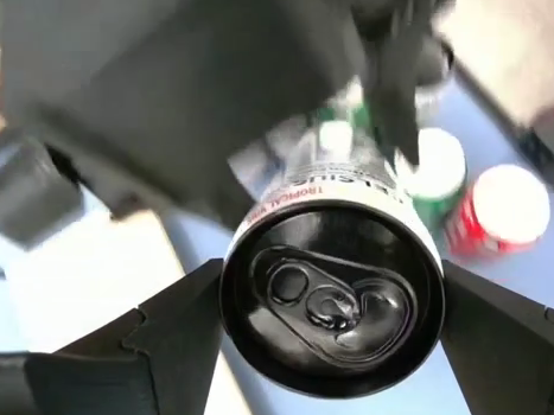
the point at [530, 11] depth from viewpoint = 125.6 centimeters
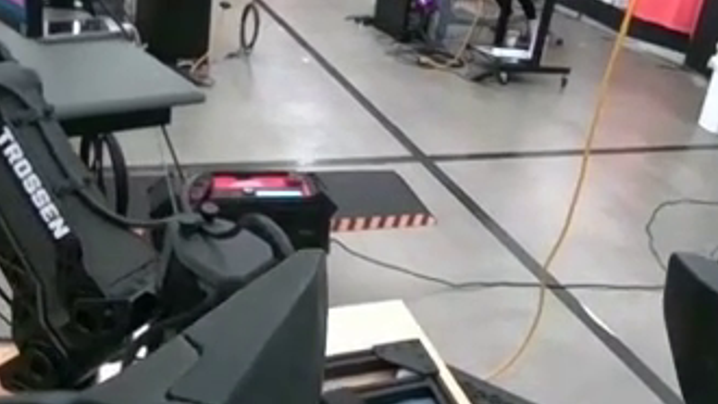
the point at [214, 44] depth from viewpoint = 467.6 centimeters
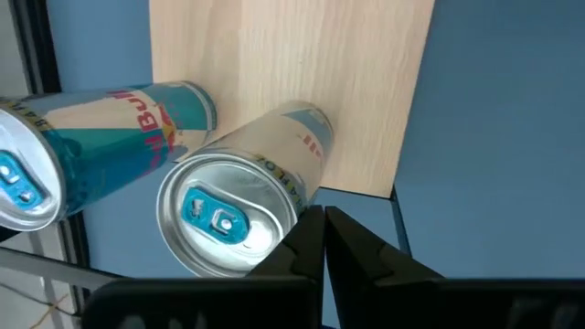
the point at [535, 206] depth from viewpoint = 24.3 centimeters
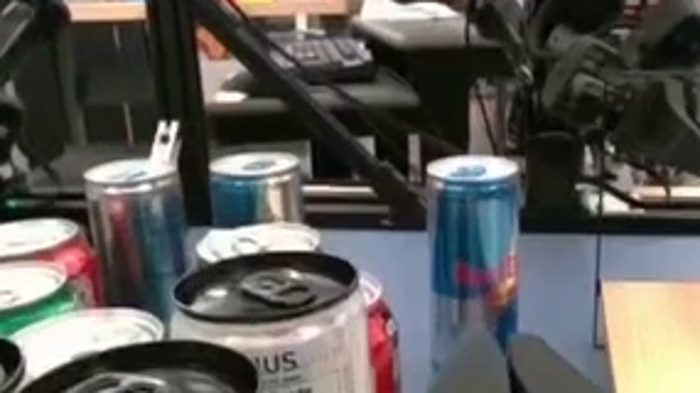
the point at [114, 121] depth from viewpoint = 341.8 centimeters
